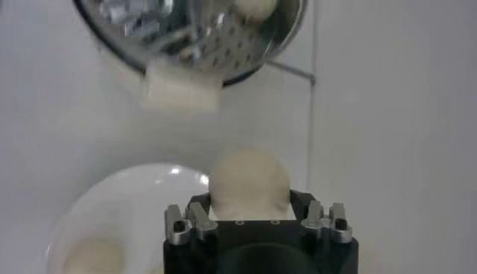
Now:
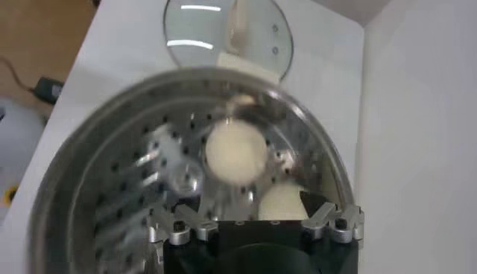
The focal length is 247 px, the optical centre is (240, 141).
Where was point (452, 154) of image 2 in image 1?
out of view
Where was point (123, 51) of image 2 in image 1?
out of view
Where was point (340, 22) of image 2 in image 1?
out of view
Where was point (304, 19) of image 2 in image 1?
out of view
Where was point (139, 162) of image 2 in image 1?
out of view
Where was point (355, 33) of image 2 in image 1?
out of view
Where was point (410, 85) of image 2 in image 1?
out of view
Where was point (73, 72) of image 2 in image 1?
out of view
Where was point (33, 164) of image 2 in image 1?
out of view
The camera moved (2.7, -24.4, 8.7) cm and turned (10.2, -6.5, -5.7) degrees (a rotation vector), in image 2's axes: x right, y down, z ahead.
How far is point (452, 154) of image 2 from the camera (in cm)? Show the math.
Match in image 1: out of view, so can't triangulate
Estimated depth: about 39.0 cm
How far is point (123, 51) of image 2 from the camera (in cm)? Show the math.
Match in image 1: out of view, so can't triangulate
Estimated depth: about 45.1 cm
